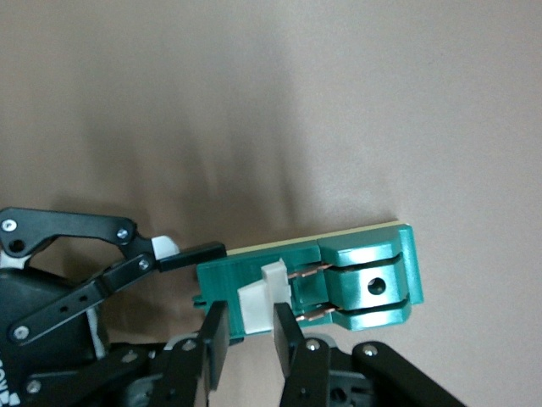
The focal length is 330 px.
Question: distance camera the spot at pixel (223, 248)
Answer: Looks like 18.5 cm.

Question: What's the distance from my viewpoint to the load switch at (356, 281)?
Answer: That's 15.5 cm.

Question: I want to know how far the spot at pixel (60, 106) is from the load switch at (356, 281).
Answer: It comes to 20.5 cm.

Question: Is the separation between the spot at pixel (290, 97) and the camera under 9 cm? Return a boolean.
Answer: False

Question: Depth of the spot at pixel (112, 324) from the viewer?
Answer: Looks like 20.9 cm.

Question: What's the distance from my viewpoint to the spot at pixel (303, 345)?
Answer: Close to 11.7 cm.

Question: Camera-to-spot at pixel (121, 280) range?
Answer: Estimated at 16.3 cm.

